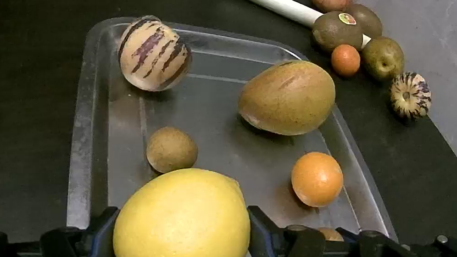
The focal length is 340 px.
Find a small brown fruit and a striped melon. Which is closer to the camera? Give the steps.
Small brown fruit: at (171, 149), depth ~ 18.3 cm
Striped melon: at (154, 59), depth ~ 20.8 cm
Compare the depths: 18.3 < 20.8
Closer: small brown fruit
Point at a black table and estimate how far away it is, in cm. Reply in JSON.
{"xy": [28, 70], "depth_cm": 22.4}
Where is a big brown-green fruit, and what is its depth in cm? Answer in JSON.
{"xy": [287, 98], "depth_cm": 21.2}
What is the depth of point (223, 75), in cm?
27.3
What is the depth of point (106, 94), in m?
0.224
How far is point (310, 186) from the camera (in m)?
0.191
